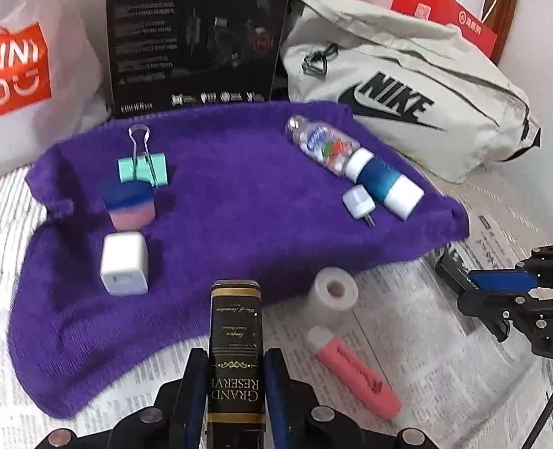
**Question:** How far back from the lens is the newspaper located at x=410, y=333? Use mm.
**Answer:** 198

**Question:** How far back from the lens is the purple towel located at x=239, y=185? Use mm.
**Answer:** 264

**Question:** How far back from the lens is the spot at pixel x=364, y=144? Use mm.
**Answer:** 333

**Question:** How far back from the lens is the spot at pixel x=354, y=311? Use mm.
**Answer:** 201

